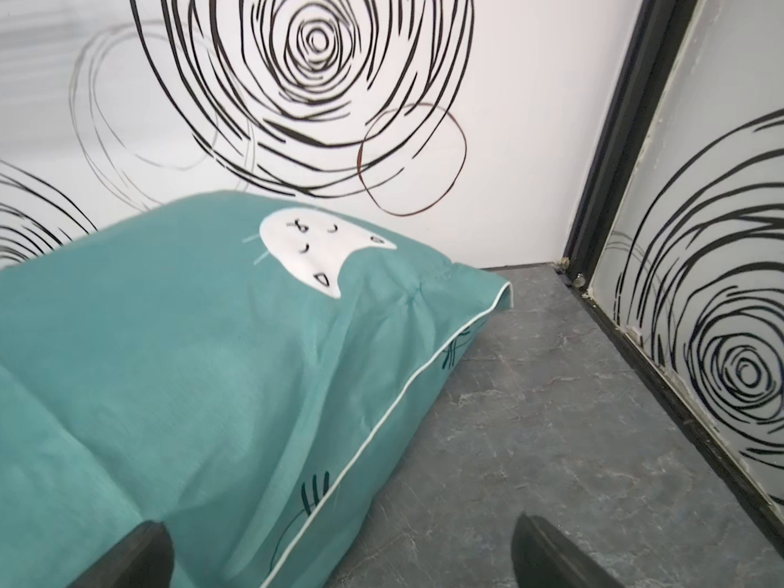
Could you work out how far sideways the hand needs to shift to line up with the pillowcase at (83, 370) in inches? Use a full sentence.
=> Taken left-right from the claw, the pillowcase at (83, 370) is located 4.6 in left.
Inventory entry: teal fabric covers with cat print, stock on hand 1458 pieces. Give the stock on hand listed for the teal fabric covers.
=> 1458 pieces
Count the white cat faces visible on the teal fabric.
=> There is one white cat face.
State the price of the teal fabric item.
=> Can't tell from the photo.
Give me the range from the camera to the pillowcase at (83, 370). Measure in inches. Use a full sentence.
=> From the viewpoint of this photo, the pillowcase at (83, 370) is 6.4 in away.
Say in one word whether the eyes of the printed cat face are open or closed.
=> Closed
